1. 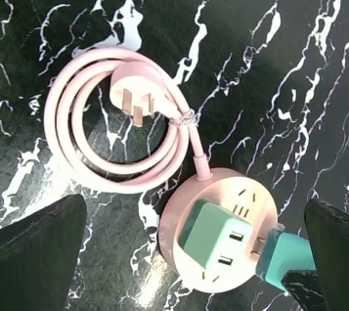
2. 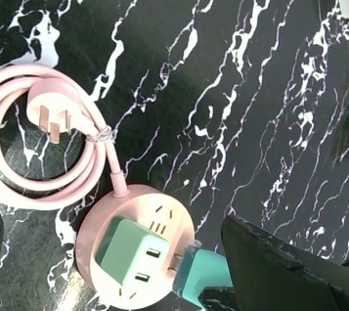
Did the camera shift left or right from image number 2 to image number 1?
Left.
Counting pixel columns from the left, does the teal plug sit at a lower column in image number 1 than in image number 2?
No.
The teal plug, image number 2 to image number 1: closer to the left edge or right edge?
Right edge.
